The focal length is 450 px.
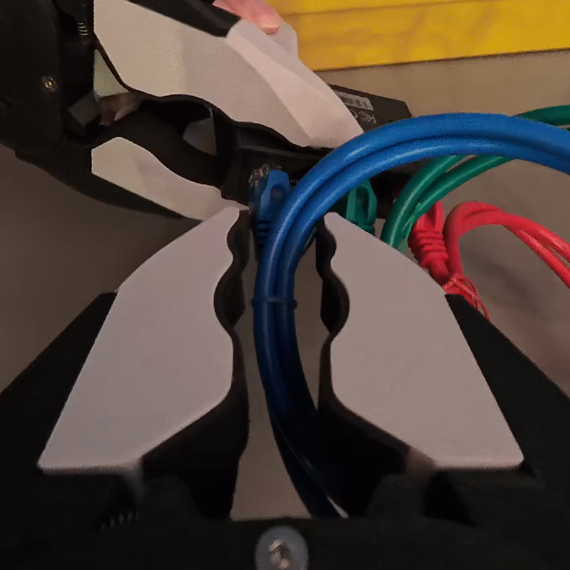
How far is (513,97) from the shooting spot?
31.5 cm

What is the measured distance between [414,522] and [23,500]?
5.0cm

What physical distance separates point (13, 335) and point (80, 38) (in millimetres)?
163

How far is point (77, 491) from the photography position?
64 millimetres

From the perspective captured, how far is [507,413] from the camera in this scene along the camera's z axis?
7.3 centimetres

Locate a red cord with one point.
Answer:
(567, 261)

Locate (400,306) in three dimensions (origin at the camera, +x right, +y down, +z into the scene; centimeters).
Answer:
(2.3, 0.3, 9.2)

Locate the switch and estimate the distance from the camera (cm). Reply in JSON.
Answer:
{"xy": [369, 103], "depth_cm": 17.5}

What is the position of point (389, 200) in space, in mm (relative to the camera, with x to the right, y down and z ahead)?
(37, -31, 157)

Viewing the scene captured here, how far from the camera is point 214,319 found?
0.089 metres

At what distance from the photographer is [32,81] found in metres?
0.146

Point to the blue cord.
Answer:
(509, 144)

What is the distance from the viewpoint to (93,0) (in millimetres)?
126

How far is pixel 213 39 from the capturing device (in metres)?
0.125

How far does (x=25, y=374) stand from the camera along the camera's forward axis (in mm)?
80
